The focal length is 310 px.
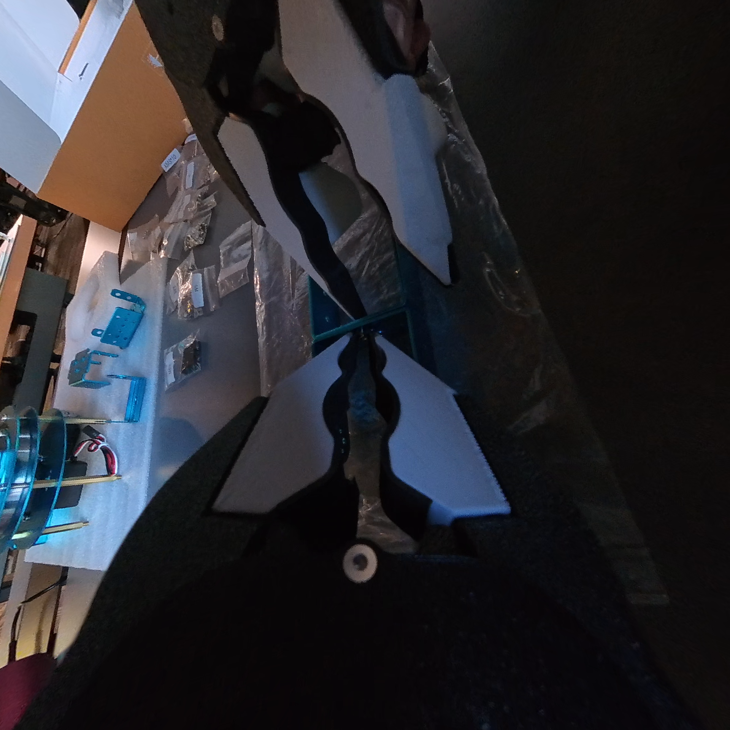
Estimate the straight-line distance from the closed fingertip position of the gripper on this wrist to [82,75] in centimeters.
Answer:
69.4

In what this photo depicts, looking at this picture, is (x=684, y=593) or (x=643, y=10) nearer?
(x=684, y=593)

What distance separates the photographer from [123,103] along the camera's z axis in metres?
0.327

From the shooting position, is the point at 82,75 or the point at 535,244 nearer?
the point at 535,244

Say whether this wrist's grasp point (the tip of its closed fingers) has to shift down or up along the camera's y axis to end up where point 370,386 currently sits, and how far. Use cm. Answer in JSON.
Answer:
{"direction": "down", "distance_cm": 2.6}

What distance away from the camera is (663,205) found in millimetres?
115

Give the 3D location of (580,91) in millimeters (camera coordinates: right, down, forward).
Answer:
(97, -124, 139)

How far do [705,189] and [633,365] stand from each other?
0.068 m

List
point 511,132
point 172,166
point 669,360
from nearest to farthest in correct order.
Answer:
point 669,360
point 511,132
point 172,166

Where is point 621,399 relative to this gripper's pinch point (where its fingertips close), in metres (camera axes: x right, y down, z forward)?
(0.092, 0.027, -0.043)

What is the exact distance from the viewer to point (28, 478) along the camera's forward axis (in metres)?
0.236

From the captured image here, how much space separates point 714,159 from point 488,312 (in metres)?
0.090

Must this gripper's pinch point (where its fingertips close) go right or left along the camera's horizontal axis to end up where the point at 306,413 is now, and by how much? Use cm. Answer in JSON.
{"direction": "left", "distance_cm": 1.7}

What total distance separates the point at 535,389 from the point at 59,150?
52.6 centimetres

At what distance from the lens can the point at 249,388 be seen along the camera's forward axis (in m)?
0.221

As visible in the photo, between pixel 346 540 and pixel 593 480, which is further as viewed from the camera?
pixel 346 540

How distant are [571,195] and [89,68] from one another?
2.314 feet

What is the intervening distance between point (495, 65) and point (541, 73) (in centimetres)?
2.9

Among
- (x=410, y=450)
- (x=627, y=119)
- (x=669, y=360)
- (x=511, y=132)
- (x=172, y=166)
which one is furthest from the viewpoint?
(x=172, y=166)

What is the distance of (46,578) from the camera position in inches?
13.51

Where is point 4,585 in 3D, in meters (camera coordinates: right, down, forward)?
(-1.048, 0.640, 0.890)

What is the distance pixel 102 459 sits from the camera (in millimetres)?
309

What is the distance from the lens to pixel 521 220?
14.1 cm

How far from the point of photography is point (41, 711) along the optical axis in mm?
40

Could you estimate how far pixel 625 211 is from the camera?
0.396 feet

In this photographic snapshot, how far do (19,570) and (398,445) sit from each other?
0.593 metres

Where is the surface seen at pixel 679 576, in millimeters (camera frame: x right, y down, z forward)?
(97, 65, 94)
